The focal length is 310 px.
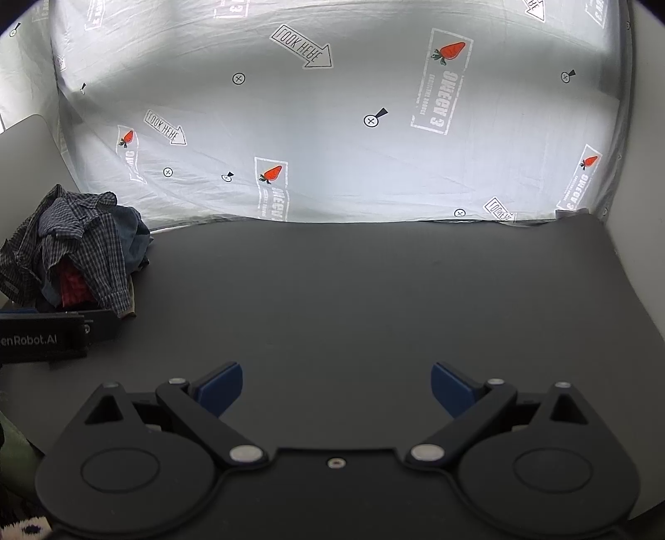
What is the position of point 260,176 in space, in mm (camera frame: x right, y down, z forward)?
(-193, -267, 713)

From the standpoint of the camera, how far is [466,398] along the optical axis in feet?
0.318

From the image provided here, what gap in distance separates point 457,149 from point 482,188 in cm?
13.3

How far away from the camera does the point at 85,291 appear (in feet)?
1.547

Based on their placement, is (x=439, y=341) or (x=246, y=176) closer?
(x=439, y=341)

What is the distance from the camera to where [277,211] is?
800 millimetres

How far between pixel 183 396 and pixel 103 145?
1038 mm

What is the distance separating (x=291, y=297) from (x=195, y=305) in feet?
0.699

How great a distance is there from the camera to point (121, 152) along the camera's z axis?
2.308 ft

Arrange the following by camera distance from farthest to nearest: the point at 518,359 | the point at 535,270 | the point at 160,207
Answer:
the point at 160,207 > the point at 535,270 > the point at 518,359

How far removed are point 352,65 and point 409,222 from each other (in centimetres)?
42.1

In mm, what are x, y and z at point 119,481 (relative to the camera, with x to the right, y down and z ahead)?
(-42, 38, 39)

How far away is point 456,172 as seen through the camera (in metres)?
0.645

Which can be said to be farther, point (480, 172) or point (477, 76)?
point (480, 172)

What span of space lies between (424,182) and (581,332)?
48.0 cm

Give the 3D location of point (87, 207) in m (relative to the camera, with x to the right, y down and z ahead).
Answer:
(-0.574, -0.176, 0.514)

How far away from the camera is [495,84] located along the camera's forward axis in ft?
1.566

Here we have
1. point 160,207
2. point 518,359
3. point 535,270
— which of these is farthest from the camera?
point 160,207

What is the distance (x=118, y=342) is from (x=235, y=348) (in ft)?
0.970

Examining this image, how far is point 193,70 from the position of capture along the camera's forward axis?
0.523m

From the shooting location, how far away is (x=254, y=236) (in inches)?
30.98

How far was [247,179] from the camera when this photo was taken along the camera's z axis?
72.5cm

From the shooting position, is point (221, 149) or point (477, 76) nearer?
point (477, 76)
